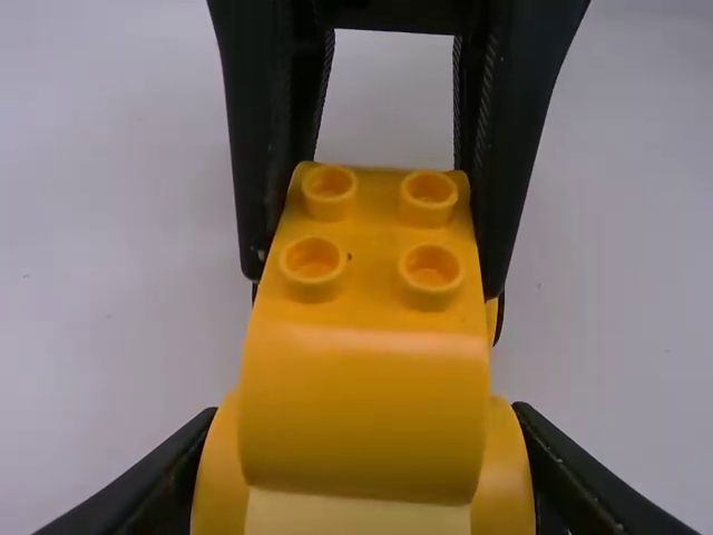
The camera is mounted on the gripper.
The physical length of the yellow block at [364, 387] comes to roughly 56mm.
The breadth of the yellow block at [364, 387] is about 34mm.
The z-distance from the camera to the yellow block at [364, 387] is 59mm.
